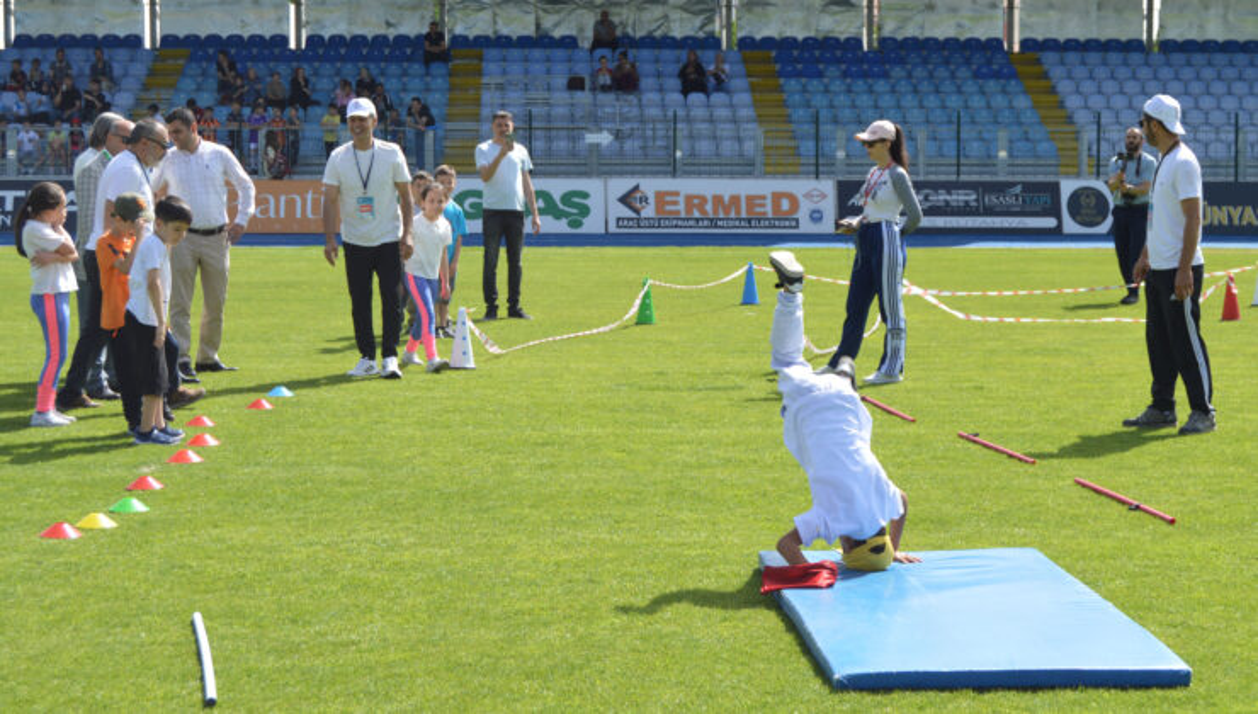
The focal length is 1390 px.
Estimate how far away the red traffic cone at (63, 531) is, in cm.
675.0
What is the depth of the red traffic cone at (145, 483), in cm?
777.7
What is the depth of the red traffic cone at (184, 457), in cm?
853.1
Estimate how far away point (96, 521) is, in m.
6.941
